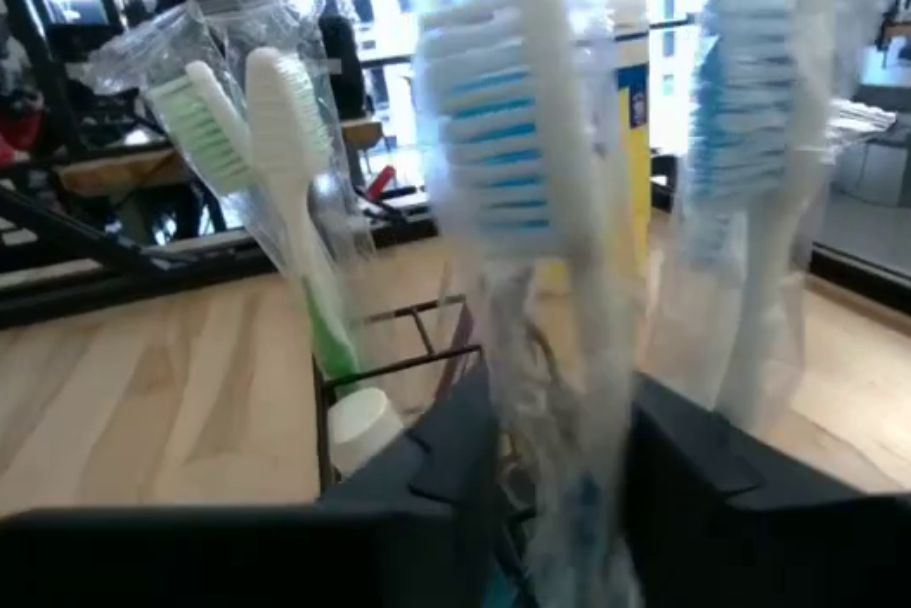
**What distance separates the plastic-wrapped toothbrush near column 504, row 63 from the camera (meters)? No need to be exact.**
~0.07 meters

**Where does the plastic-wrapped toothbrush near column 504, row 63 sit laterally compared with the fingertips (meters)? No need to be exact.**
0.01 meters to the left

